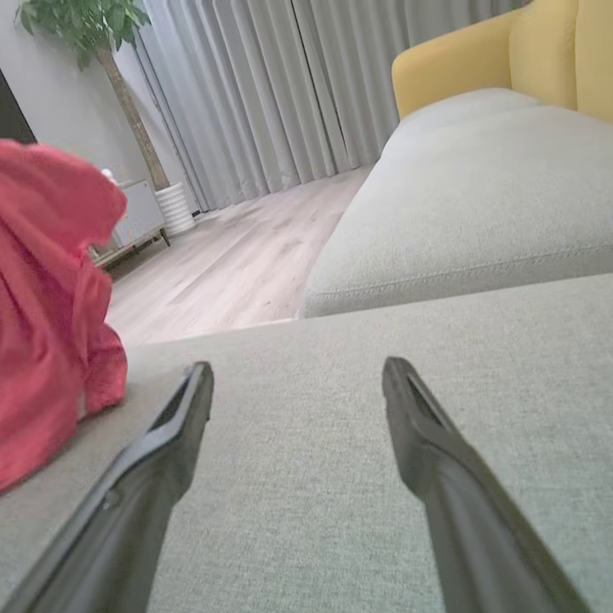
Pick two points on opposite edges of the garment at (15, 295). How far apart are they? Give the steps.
True span: about 25.4 cm
Endpoints: (15, 141), (15, 484)
Span in the image = 484 - 141 = 343 px
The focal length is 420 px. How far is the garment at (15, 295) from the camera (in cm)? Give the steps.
Depth = focal length * true span / span in the image = 420 * 25.4 / 343 = 31.1 cm
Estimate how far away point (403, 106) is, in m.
2.452
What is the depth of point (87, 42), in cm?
282.6
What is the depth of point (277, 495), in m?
0.209
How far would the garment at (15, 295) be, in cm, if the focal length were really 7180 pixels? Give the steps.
Depth = focal length * true span / span in the image = 7180 * 25.4 / 343 = 531.7 cm
